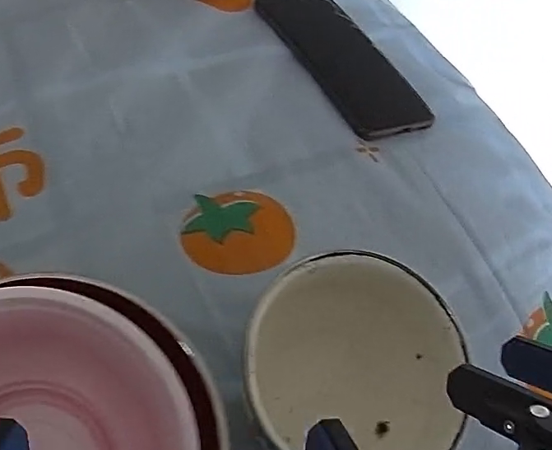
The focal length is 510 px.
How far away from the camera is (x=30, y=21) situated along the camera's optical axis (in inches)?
13.33

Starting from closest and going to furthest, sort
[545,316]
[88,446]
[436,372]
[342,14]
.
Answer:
[88,446], [436,372], [545,316], [342,14]

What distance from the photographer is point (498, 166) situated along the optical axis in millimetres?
369

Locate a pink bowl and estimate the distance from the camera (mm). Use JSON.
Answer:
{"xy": [77, 437], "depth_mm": 174}

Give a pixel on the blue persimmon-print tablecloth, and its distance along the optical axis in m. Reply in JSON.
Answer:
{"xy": [77, 74], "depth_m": 0.314}

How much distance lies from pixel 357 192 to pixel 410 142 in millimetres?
73

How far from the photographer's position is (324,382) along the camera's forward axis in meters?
0.231

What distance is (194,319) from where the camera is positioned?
0.788ft

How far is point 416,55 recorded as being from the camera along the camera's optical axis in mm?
422

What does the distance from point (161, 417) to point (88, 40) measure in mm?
284

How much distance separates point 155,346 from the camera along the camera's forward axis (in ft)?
0.552

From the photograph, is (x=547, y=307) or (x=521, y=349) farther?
(x=547, y=307)

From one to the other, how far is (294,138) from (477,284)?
0.147m

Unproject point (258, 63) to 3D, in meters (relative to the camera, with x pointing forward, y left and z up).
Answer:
(0.359, 0.009, 0.118)

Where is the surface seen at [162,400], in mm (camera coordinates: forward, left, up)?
(164, 38, -61)

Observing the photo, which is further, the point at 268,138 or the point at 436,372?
the point at 268,138

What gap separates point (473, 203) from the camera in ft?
1.107

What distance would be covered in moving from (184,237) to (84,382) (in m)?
0.104

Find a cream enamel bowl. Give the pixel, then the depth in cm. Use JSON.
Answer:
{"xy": [357, 354], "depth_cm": 23.9}

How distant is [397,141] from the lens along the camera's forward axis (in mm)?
350
